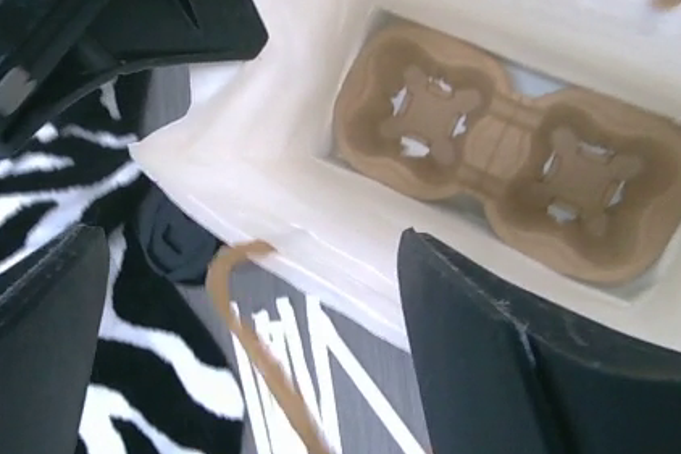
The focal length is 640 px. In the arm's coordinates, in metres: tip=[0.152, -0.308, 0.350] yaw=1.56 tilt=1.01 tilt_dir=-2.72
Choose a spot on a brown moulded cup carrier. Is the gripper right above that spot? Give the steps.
Brown moulded cup carrier: at (604, 168)
Where the gripper would land: (517, 192)
Gap right in the picture: about 0.049 m
Gap up in the picture: about 0.016 m
Picture right, in the arm's axes = (cos(yaw), sin(yaw)) = (cos(1.56), sin(1.56)) = (0.011, 1.000)
Picture up, in the arm's axes = (-sin(yaw), cos(yaw)) = (-1.000, 0.011)
Move = gap right * picture right + gap up * picture up = 0.049 * (0.011, 1.000) + 0.016 * (-1.000, 0.011) = (-0.015, 0.049) m
Target = tip + move = (0.152, -0.308) + (-0.015, 0.049) = (0.137, -0.259) m
Length of the move = sqrt((-0.015)^2 + 0.049^2) = 0.051 m
Lined up (within 0.02 m)? 0.051 >= 0.02, so no
